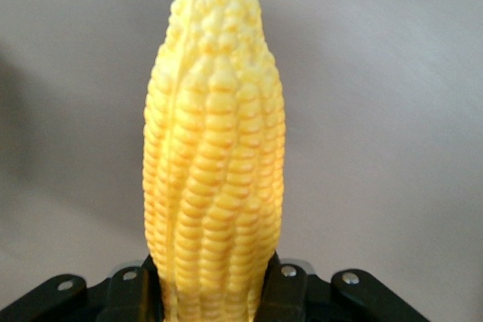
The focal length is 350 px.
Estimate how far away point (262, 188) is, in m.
0.105
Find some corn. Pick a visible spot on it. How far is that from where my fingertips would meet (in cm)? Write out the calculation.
Where the fingertips would meet: pixel (217, 242), depth ≈ 16.4 cm
Corn: pixel (214, 129), depth ≈ 9.5 cm
Forward = object depth - fingertip depth = 9.5 - 16.4 = -6.9 cm
Right of the fingertips ≈ 0.4 cm
Down from the fingertips ≈ -5.6 cm
Total distance = √(forward² + right² + down²) = √((-6.9)² + 0.4² + (-5.6)²) = 8.9 cm
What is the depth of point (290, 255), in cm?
35.2
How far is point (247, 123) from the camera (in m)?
0.096
